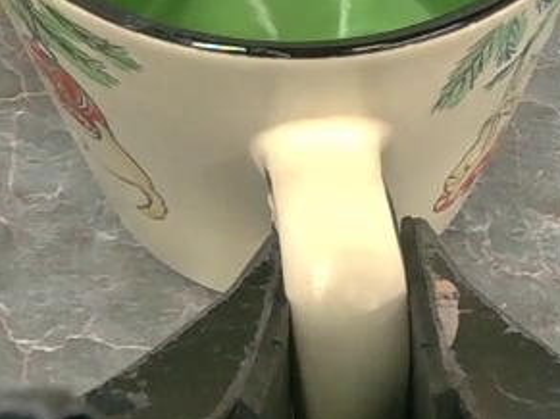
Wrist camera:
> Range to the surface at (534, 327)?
Roughly 8.3 inches
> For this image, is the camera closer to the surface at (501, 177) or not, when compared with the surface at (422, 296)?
No
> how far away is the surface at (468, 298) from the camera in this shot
Roughly 4.2 inches
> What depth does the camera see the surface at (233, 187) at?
Roughly 5.3 inches
